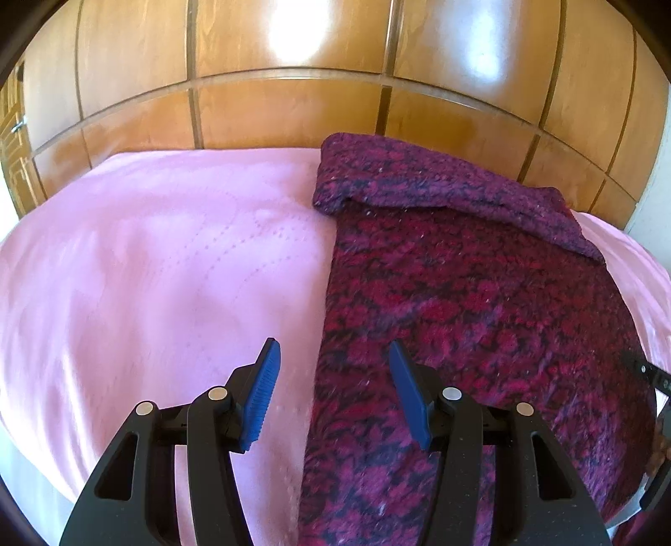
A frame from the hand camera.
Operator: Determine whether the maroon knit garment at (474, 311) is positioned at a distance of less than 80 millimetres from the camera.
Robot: No.
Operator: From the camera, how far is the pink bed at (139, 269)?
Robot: About 186 millimetres.
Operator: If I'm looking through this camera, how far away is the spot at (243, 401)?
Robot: Close to 74 millimetres.
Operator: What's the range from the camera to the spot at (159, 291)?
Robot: About 174 millimetres from the camera.
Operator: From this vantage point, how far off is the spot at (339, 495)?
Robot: It's 86 millimetres away.
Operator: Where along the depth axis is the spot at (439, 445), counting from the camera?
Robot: Roughly 62 millimetres.
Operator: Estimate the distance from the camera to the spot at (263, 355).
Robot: That's 100 millimetres.
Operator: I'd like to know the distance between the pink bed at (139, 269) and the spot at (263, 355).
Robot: Roughly 176 millimetres.
